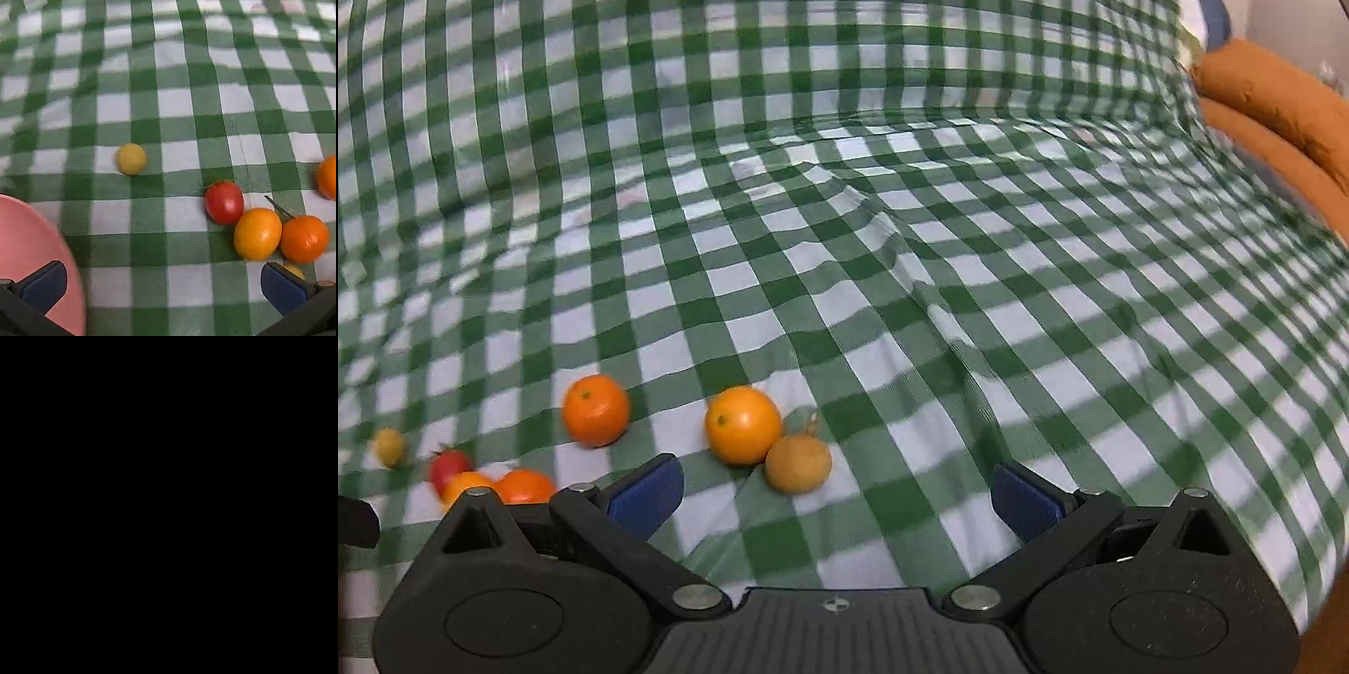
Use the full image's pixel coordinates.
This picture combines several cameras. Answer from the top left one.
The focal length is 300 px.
- How wide does the hand have to open to take the small yellow fruit seen at column 131, row 159? [m]
- 0.027m
- What's the minimum gripper opening that fits around the red tomato seen at column 224, row 202? [m]
- 0.032m
- Which is closest to the camera between the green-and-white checked cloth seen at column 173, row 84 and the red tomato seen at column 224, row 202?
- The red tomato
- What's the camera's distance to the yellow-orange citrus seen at column 258, row 234? [m]
- 0.208m
